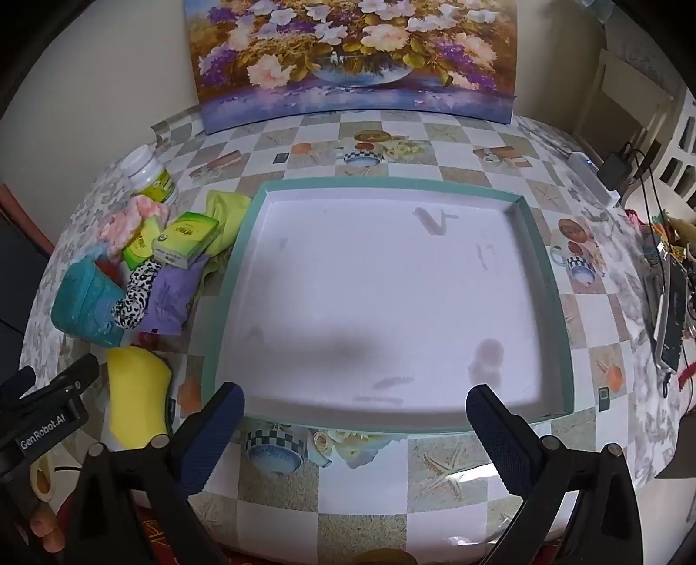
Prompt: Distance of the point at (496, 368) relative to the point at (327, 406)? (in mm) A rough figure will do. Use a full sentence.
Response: A string stretched from the point at (327, 406) to the point at (496, 368) would measure 140 mm.

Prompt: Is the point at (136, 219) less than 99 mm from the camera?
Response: No.

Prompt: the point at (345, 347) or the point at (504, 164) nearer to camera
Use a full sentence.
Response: When the point at (345, 347) and the point at (504, 164) are compared by distance to the camera, the closer is the point at (345, 347).

